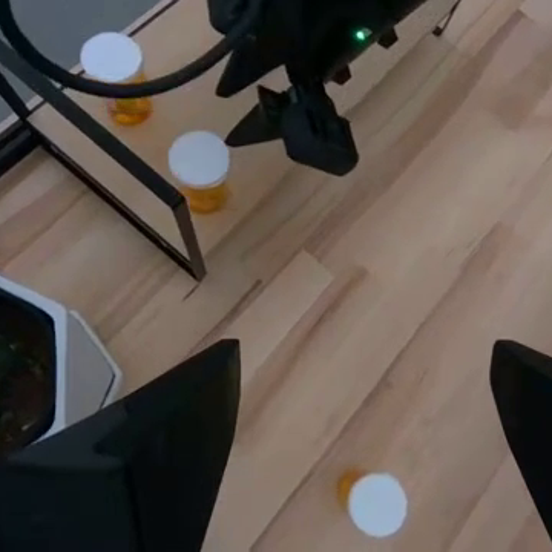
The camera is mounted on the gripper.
Query: Test item: indicate whether the round white cap at pixel column 377, row 497 is located left or right of the gripper.
(A) right
(B) left
Result: (A)
Query: how far is the round white cap at pixel column 377, row 497 off the gripper line vertically in the hand cam
(A) down: 22.4 cm
(B) up: 22.4 cm
Result: (A)
Query: Along the gripper's pointing direction, would the round white cap at pixel column 377, row 497 lie beyond a 9 cm advance?
(A) No
(B) Yes
Result: (B)
